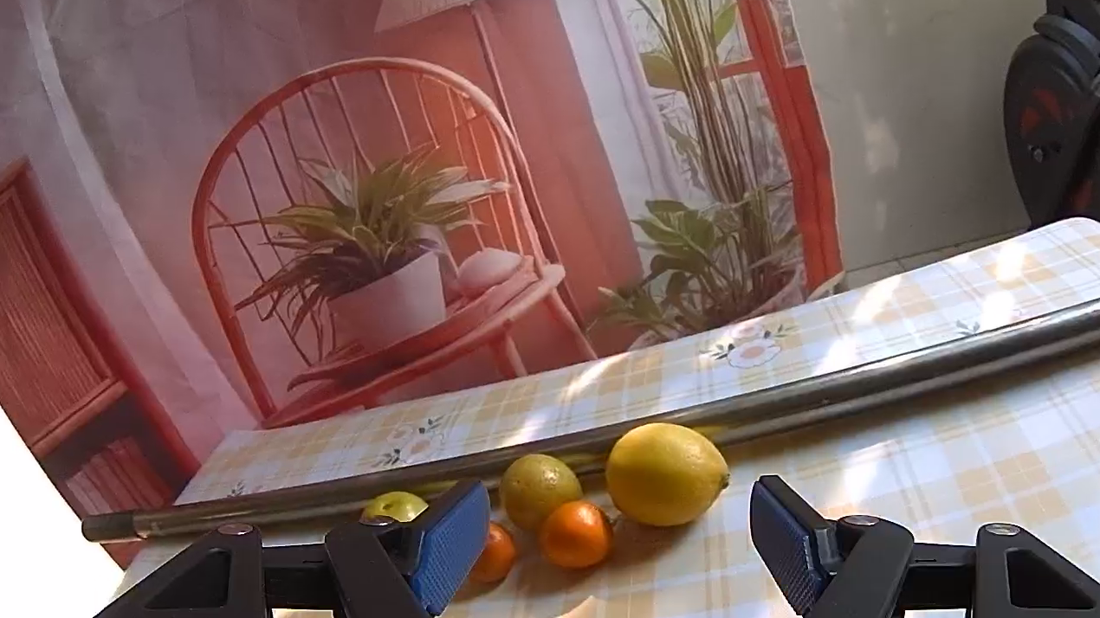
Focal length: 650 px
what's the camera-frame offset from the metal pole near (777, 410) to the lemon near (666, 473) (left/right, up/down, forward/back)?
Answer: left 67 mm, down 26 mm, back 44 mm
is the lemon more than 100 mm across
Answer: no
